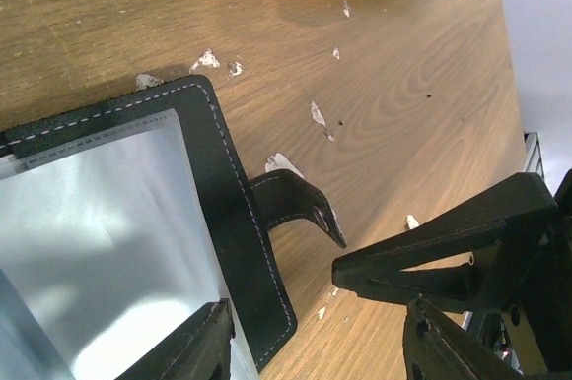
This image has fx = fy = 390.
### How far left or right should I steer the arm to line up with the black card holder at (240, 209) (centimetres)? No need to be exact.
Left 3 cm.

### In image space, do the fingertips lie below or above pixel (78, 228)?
Below.

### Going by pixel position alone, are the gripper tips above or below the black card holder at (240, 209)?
Below.

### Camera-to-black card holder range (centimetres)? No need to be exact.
13 cm.

